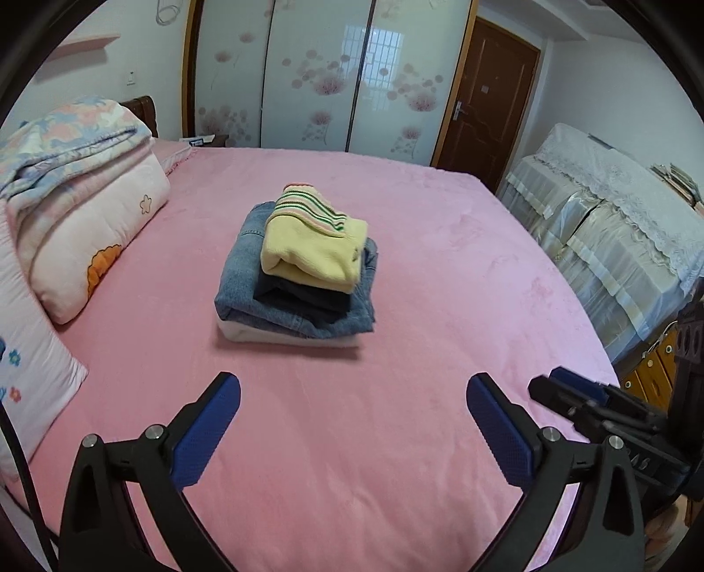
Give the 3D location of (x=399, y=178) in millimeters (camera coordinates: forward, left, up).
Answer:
(1158, -224, 556)

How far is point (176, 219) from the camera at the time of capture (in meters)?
0.702

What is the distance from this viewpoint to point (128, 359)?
36.9 cm

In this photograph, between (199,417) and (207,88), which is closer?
(199,417)

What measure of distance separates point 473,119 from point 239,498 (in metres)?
3.155

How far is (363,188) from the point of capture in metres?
1.008

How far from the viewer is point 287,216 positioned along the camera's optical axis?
0.386 m

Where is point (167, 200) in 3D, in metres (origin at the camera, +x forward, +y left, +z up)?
(0.785, 0.677, 0.362)

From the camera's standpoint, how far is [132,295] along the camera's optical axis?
471 mm

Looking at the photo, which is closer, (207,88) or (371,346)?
(371,346)

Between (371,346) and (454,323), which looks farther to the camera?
(454,323)

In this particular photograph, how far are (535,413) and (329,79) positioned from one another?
2163 mm

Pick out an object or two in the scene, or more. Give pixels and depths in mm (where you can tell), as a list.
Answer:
- brown door [484, 92]: 1894 mm
- pillow [26, 387]
- yellow sweater [312, 255]: 375 mm
- pink blanket [396, 396]: 425 mm
- bed stand sliding wardrobe doors [317, 75]: 1445 mm
- dark garment [303, 299]: 400 mm

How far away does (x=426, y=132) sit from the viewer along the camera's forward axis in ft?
5.868

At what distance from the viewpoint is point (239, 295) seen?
38.0 cm

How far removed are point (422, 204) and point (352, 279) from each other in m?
0.742

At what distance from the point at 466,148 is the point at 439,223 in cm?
220.7

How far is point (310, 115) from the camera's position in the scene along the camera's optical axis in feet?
5.522
